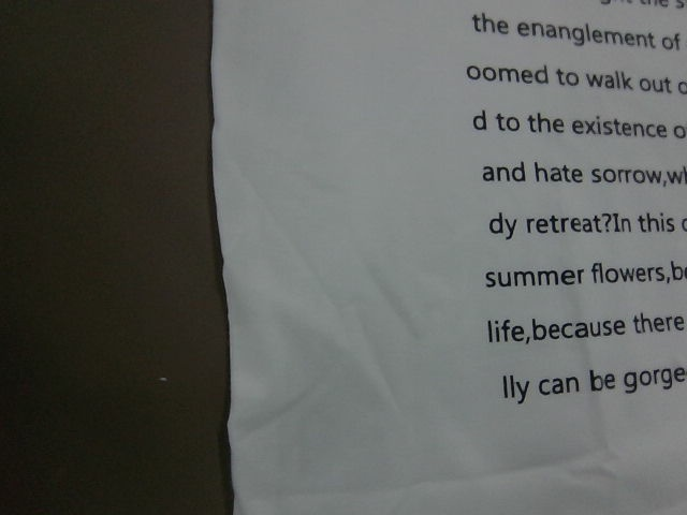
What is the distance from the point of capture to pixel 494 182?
8.26 inches

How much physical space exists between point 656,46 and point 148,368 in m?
0.264

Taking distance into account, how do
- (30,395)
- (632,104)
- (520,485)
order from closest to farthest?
(30,395)
(520,485)
(632,104)

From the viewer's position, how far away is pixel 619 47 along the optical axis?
230 mm

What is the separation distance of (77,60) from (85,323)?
9.4 cm

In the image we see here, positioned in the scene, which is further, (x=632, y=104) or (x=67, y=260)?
(x=632, y=104)

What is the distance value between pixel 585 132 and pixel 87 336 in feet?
0.716

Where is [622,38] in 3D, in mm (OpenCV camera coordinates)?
(129, -104, 231)

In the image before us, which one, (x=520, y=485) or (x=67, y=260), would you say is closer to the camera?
(x=67, y=260)

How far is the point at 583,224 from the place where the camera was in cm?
21.7

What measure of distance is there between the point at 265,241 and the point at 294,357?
44 mm

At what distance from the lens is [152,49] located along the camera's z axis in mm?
185

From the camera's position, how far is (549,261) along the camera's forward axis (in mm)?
212

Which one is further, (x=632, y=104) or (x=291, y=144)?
(x=632, y=104)

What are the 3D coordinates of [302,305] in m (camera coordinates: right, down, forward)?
(-0.016, 0.017, 0.188)

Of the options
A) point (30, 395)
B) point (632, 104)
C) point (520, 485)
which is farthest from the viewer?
point (632, 104)

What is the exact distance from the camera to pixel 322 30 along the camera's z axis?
0.199 m

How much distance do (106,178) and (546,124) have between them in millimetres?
180

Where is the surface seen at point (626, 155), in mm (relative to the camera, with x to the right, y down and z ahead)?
(128, -48, 225)

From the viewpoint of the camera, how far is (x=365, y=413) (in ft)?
0.619

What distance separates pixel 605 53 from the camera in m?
0.228

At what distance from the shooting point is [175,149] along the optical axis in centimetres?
18.4

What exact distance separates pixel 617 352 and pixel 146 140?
210 millimetres
